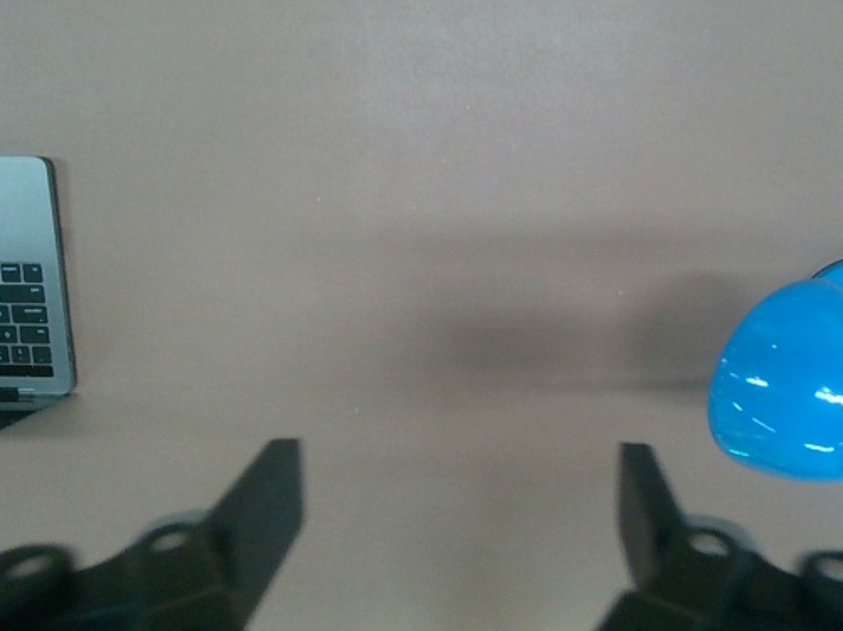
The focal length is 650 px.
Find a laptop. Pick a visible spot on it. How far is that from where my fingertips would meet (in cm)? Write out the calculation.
Where the fingertips would meet: at (466, 466), depth ≈ 16.4 cm
Laptop: at (21, 357), depth ≈ 56.9 cm
Forward = object depth − fingertip depth = 56.9 − 16.4 = 40.5 cm
Right of the fingertips ≈ -42.0 cm
Down from the fingertips ≈ 5.3 cm
Straight-line distance = √(forward² + right² + down²) = √(40.5² + (-42.0)² + 5.3²) = 58.6 cm
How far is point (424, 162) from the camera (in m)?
0.545
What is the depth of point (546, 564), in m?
0.604
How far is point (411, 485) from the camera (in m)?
0.593
